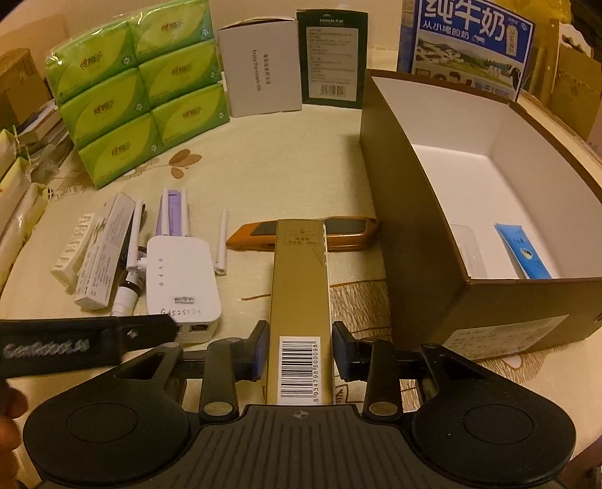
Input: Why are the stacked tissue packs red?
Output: They're green, not red.
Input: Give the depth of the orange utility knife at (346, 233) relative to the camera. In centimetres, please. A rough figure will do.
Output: About 26 cm.
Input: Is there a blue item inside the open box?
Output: Yes, a blue item lies inside the open box.
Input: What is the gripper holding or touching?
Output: A long gold box with a barcode.
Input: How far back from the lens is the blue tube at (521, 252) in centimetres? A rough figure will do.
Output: Roughly 24 cm from the viewpoint.
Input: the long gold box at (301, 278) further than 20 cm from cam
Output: No.
